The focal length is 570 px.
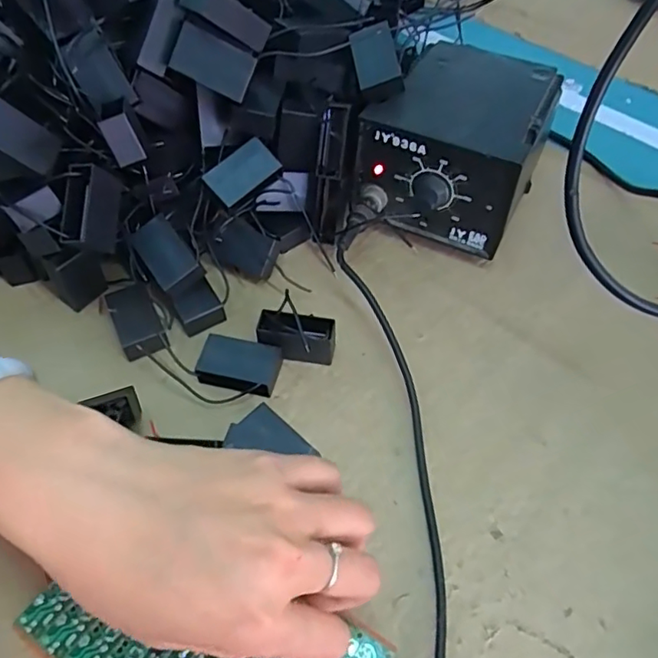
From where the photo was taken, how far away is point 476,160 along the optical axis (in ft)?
1.18

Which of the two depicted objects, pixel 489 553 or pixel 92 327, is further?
pixel 92 327

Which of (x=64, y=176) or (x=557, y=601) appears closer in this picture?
(x=557, y=601)

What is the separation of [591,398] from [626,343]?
4.7 cm

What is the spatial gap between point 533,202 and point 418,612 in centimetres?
30.9

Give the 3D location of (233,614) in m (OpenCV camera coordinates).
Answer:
(-0.033, 0.100, 0.198)

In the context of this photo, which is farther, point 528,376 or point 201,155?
point 201,155

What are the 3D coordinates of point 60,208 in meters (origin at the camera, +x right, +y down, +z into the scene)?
(-0.161, -0.072, 0.341)

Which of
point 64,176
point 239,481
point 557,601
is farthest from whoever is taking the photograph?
point 64,176

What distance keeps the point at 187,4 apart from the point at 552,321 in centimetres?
30.6

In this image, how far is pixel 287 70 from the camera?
0.39m

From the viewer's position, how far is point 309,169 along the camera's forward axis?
40.8cm

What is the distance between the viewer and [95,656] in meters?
0.26

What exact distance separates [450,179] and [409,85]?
0.259 ft

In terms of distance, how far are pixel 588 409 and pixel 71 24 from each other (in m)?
0.40

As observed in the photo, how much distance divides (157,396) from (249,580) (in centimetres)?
18.2

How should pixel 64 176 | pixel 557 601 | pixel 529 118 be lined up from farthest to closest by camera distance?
1. pixel 529 118
2. pixel 64 176
3. pixel 557 601

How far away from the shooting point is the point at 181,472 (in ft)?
0.71

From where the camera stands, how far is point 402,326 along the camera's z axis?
0.39 meters

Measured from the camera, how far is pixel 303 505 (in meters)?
0.23

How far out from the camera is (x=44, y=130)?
345 mm

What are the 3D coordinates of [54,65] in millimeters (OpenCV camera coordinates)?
(-175, -168, 360)

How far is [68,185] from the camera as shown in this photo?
340 millimetres
